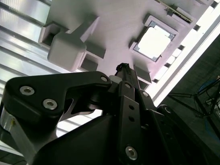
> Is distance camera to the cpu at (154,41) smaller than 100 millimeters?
No.
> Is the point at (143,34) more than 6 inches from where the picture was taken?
Yes.
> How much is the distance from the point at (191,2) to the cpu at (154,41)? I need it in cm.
Looks like 7.9 centimeters.
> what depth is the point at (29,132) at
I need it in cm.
I'd estimate 7.1 centimeters.
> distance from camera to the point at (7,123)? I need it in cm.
Looks like 8.0 centimeters.
